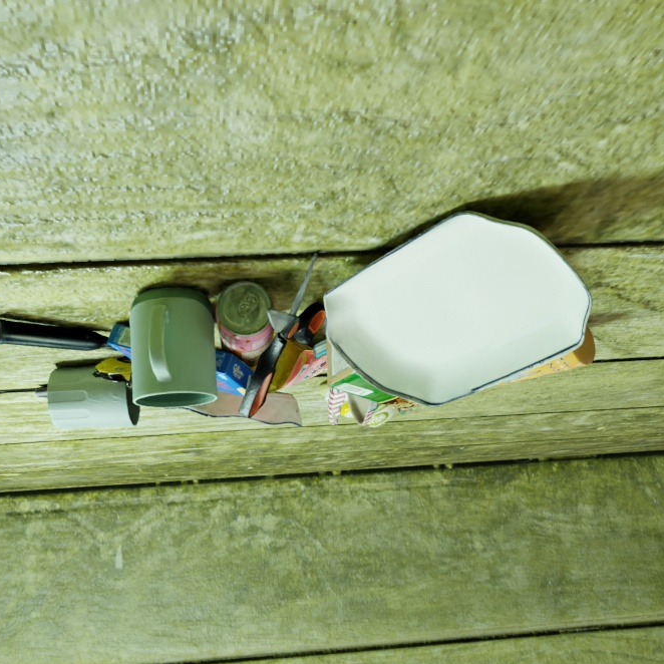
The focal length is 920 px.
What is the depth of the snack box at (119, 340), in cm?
100.0
